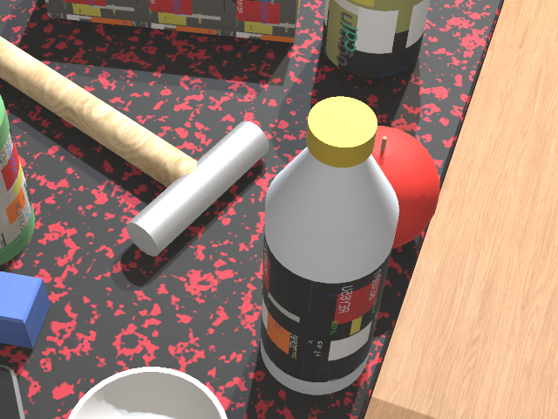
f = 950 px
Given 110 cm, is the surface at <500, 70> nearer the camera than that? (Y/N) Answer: N
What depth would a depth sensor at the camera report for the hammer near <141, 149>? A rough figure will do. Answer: 62 cm
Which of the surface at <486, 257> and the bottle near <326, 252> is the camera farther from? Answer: the surface at <486, 257>
